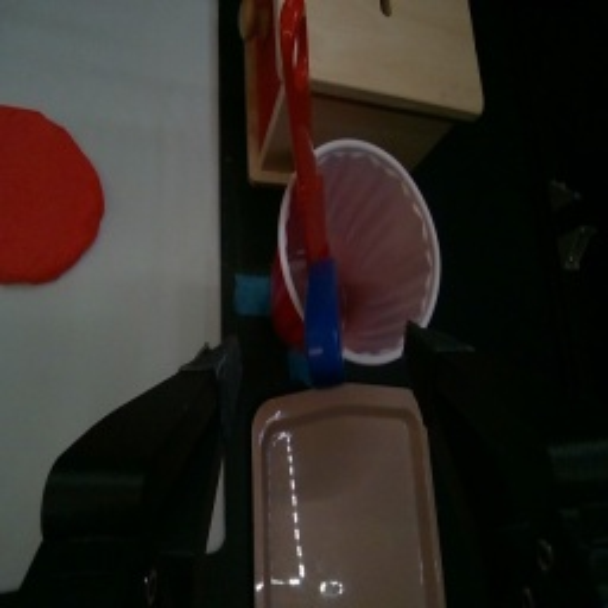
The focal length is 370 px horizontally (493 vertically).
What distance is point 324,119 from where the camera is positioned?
10.39 inches

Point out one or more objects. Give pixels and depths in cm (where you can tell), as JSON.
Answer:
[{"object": "pinkish tray", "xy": [345, 502], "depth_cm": 25.3}, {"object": "cup", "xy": [381, 241]}, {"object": "blue handle", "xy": [317, 321]}]

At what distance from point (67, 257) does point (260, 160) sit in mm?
134

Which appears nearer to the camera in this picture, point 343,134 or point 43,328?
point 43,328

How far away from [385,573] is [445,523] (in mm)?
53

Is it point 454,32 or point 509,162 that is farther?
point 509,162

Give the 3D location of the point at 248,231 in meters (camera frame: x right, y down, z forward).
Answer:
(-0.041, -0.038, 0.268)

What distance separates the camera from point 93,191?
232mm

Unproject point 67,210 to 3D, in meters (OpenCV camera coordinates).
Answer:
(-0.144, -0.042, 0.224)

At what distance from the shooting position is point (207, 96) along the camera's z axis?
0.278m

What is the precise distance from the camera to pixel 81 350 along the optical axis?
0.217 metres

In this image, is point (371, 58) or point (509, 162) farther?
point (509, 162)

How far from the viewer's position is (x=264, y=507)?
0.768 feet

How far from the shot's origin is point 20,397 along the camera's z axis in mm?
203

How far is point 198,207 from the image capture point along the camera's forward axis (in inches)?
10.17

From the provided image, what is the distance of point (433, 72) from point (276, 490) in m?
0.241

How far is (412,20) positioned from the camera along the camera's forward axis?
0.266m

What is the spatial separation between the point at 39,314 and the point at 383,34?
0.835ft
